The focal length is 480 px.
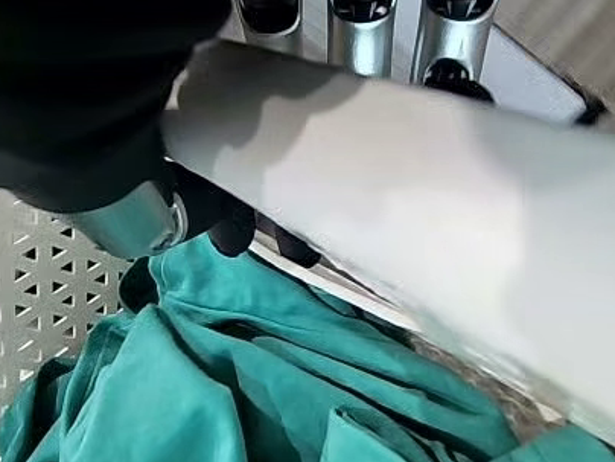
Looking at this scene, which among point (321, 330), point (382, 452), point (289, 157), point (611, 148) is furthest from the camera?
point (321, 330)

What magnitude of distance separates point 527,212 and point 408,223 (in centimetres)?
1.6

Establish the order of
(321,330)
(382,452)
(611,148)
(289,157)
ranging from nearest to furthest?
(611,148) → (289,157) → (382,452) → (321,330)

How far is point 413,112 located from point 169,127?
0.157 ft

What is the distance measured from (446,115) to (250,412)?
134 millimetres

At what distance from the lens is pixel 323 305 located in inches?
7.41

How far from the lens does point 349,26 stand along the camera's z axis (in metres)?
0.10

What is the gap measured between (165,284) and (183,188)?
105 mm

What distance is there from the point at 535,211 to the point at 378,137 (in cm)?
2.5

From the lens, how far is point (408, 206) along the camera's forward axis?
0.228 ft

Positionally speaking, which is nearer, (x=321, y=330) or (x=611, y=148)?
(x=611, y=148)

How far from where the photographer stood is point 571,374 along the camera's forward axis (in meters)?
0.06

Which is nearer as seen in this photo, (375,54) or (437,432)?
(375,54)

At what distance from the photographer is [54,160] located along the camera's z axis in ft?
0.23

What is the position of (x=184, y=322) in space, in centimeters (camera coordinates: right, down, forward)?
(-4.9, 3.7, 19.3)

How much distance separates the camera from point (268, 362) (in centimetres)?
17.7

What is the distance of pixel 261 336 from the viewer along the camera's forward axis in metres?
0.18

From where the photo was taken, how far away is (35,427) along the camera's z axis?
0.19 meters

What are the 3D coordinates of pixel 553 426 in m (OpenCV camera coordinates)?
(0.080, 0.063, 0.157)

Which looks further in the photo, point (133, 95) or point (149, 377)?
point (149, 377)

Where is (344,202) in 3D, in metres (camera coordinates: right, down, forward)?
(0.006, -0.005, 0.076)

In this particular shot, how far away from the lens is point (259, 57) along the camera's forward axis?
90mm

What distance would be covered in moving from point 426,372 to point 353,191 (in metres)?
0.12
